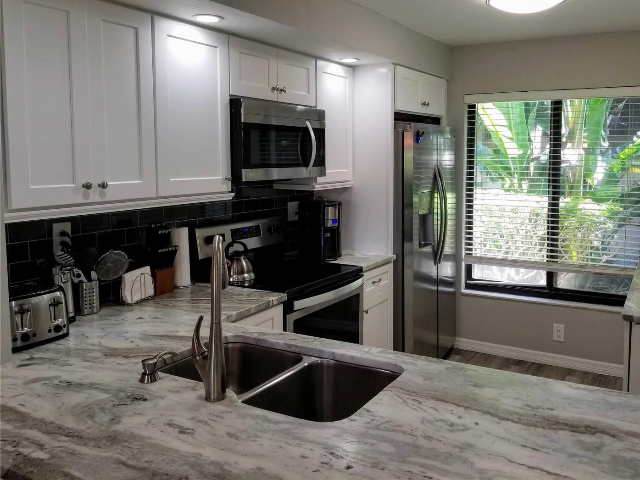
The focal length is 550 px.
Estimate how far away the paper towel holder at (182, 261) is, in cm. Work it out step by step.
Edge pixels: (179, 227), (182, 288)
True size ≈ 31.0 cm
Apparent size = √((182 − 179)² + (288 − 227)²) = 61 px
Distance from the camera = focal length × true size ÷ apparent size = 550 × 31.0 ÷ 61 = 279.5 cm
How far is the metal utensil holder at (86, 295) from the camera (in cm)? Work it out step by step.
Edge pixels: (87, 281), (87, 315)
True size ≈ 14.4 cm
Apparent size = 315 − 281 = 34 px
Distance from the camera = focal length × true size ÷ apparent size = 550 × 14.4 ÷ 34 = 232.9 cm
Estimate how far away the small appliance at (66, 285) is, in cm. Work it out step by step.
Edge pixels: (64, 266), (70, 323)
True size ≈ 22.4 cm
Apparent size = √((70 − 64)² + (323 − 266)²) = 57 px
Distance from the camera = focal length × true size ÷ apparent size = 550 × 22.4 ÷ 57 = 216.1 cm
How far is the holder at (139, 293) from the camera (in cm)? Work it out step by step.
Edge pixels: (131, 272), (131, 305)
True size ≈ 15.2 cm
Apparent size = 305 − 272 = 33 px
Distance from the camera = focal length × true size ÷ apparent size = 550 × 15.2 ÷ 33 = 253.3 cm
